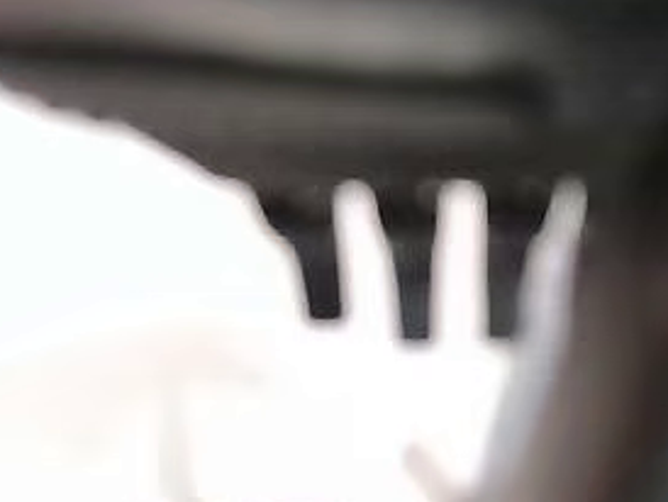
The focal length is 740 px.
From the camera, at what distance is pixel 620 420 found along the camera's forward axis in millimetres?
59

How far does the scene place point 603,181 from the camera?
0.07 m

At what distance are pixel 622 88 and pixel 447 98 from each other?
1.3 centimetres

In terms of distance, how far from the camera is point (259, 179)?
0.250 feet

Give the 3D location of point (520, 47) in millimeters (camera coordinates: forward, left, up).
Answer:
(53, -13, 14)

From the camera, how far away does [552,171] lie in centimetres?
6.5

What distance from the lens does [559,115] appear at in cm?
5.9

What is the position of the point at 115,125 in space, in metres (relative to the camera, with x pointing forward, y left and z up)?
(0.070, 0.018, 0.010)

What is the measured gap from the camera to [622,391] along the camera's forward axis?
0.06 m

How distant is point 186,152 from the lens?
0.237 ft

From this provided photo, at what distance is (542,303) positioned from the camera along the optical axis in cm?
11.0

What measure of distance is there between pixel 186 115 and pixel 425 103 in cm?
2.0

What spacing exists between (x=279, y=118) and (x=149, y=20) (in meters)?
0.01

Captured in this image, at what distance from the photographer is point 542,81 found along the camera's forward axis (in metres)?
0.06

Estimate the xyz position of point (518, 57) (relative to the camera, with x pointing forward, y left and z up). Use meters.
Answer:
(0.054, -0.013, 0.013)
